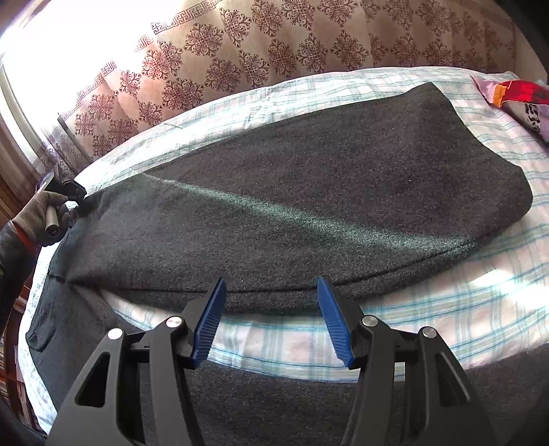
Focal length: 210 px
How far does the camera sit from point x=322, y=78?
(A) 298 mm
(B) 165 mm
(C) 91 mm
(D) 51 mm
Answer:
A
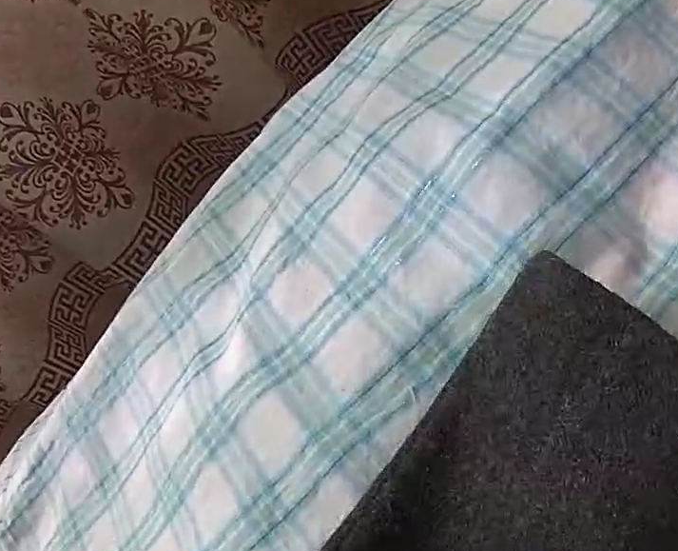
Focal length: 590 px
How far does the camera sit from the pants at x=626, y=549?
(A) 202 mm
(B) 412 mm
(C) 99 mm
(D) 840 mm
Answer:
C
